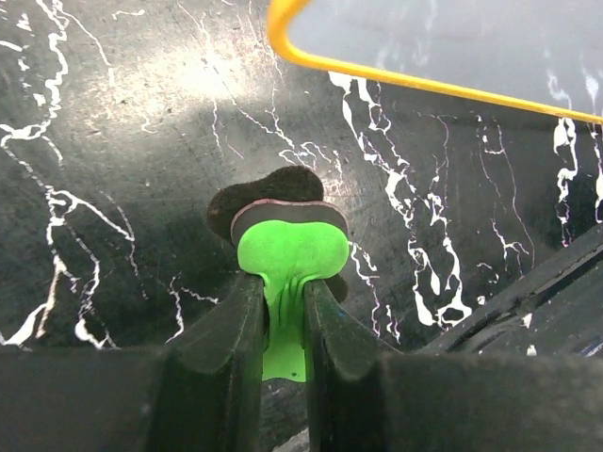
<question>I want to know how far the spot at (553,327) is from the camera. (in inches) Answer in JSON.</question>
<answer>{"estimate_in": 12.3}</answer>
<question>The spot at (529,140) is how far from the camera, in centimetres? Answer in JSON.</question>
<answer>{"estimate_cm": 27.6}</answer>
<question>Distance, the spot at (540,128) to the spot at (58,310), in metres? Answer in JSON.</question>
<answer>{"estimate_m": 0.306}</answer>
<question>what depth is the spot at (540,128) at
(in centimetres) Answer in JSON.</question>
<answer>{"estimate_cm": 27.8}</answer>
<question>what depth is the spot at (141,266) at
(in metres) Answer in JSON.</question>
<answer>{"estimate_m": 0.189}</answer>
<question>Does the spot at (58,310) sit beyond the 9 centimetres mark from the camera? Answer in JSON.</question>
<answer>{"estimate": true}</answer>
